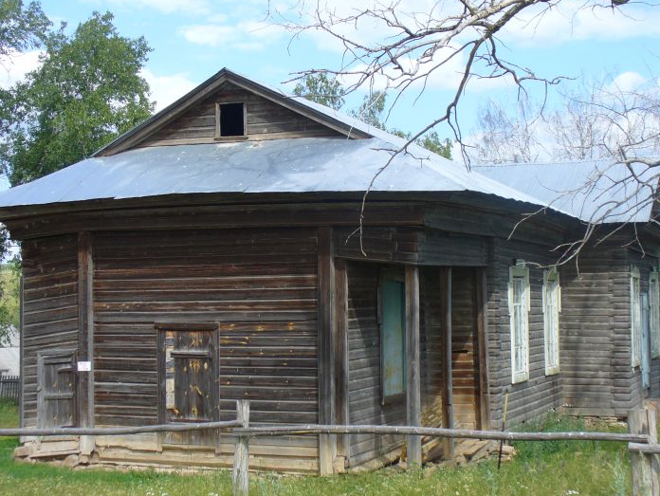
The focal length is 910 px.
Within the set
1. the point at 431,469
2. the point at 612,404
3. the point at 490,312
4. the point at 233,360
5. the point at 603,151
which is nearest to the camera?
the point at 431,469

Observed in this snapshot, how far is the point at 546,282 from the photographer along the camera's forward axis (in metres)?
17.7

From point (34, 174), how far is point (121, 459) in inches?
648

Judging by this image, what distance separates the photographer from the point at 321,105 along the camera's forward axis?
46.8 feet

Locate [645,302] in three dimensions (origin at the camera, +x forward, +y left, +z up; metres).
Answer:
(20.87, -7.23, -1.24)

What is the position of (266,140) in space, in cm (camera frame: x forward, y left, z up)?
(1355, 94, 159)

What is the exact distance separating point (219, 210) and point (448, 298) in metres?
3.54

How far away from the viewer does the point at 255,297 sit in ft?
39.3

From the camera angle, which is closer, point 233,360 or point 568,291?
point 233,360

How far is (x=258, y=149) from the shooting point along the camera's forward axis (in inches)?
522

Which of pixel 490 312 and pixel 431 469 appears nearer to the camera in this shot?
pixel 431 469

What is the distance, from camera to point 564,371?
1841cm

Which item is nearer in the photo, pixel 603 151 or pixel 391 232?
pixel 391 232

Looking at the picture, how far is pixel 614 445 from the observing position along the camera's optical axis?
13957 millimetres

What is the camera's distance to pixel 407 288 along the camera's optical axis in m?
11.6

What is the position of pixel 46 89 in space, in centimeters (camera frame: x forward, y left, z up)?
(2681, 831, 465)

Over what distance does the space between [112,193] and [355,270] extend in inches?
134

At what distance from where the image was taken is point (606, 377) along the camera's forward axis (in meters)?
18.1

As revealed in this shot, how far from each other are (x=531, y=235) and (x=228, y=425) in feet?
30.0

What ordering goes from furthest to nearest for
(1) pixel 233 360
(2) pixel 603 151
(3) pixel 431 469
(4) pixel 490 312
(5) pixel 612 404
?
(2) pixel 603 151 > (5) pixel 612 404 > (4) pixel 490 312 > (1) pixel 233 360 > (3) pixel 431 469

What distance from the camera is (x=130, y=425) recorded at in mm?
12492

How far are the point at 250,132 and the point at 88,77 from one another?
50.6ft

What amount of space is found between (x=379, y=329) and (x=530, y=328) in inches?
190
